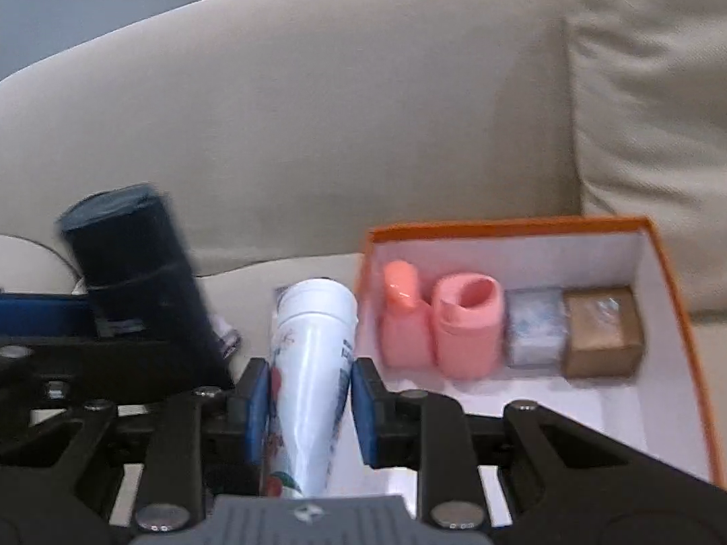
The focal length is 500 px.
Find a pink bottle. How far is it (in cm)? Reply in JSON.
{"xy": [405, 323], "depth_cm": 36.9}
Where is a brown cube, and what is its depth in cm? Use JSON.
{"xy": [604, 333], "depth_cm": 32.3}
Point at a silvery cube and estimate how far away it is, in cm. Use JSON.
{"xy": [534, 326], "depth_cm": 35.7}
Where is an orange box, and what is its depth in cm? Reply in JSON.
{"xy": [684, 330], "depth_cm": 24.9}
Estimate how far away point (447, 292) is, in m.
0.361
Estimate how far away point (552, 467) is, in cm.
6.2
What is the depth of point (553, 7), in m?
0.417
